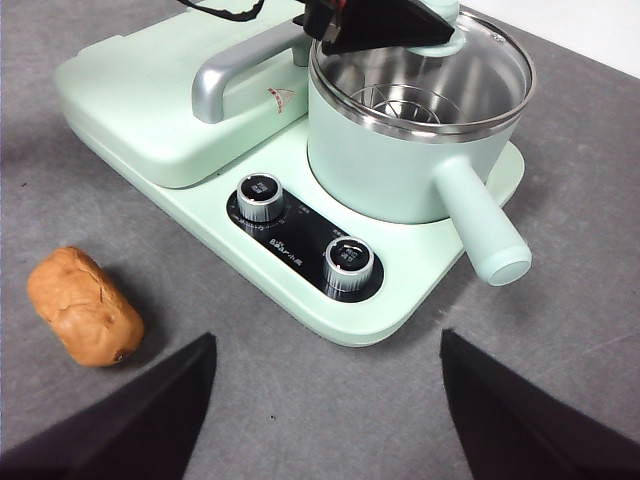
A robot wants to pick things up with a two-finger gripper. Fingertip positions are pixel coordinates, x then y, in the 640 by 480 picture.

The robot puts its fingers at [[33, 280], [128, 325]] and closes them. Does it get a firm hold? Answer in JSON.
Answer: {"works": false, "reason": "finger_hits_object"}

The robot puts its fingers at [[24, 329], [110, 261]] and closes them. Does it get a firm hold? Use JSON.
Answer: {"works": true}

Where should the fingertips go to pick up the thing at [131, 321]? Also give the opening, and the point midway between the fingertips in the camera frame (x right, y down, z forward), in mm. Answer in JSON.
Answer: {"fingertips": [[41, 347], [133, 284]], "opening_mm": 70, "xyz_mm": [-169, 54, 322]}

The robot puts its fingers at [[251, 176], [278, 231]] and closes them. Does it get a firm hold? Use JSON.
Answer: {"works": true}

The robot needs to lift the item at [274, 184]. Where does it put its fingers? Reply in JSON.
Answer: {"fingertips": [[248, 168], [270, 244]]}

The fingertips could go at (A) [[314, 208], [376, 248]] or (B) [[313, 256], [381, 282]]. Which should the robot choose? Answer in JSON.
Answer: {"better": "B", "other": "slips"}

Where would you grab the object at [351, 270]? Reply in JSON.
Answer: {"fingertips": [[308, 259], [385, 276]]}

